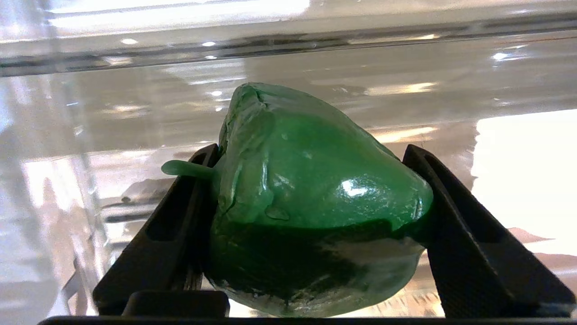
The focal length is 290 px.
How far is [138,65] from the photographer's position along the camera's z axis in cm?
20.2

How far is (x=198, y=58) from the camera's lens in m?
0.202

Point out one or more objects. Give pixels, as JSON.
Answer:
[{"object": "green pepper", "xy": [311, 198]}]

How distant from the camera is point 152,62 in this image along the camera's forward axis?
0.202 metres
